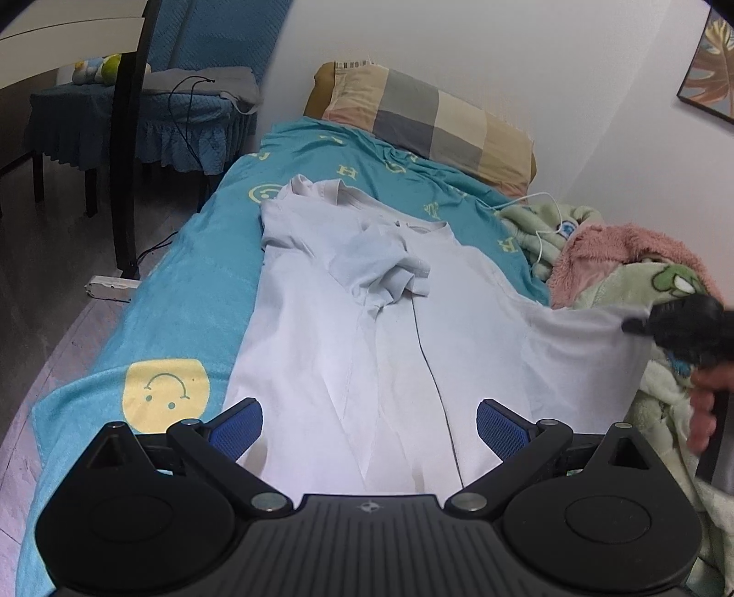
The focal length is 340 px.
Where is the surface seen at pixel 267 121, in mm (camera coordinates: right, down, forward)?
(-393, -760, 1112)

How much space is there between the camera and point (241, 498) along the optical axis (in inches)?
2.38

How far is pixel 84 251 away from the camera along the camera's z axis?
2.421 feet

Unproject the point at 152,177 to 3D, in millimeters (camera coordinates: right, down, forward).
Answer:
(-850, -556, 1060)

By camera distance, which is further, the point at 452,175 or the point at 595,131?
the point at 595,131

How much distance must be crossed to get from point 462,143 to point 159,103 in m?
0.881

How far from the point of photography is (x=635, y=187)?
2.938 feet

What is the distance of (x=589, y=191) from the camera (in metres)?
1.139

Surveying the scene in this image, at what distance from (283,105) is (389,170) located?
0.685m

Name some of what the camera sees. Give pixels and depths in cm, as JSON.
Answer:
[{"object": "pale lilac T-shirt", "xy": [367, 330], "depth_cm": 30.0}, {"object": "teal bedsheet", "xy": [183, 294], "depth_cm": 29.4}, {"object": "checked pillow", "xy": [436, 119], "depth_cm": 87.7}, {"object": "blue-covered chair", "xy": [172, 126], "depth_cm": 72.2}, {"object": "power strip", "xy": [110, 287], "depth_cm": 65.9}]

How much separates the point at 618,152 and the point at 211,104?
144.4cm

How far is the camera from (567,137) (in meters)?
1.075

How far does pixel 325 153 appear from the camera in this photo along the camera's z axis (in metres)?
0.658

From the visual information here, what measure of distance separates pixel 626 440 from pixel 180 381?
0.265 meters

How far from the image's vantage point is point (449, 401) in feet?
0.960

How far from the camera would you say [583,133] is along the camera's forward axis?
1.053 meters

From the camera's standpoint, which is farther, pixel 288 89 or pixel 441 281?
pixel 288 89

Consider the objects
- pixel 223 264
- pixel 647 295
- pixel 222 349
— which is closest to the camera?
pixel 222 349
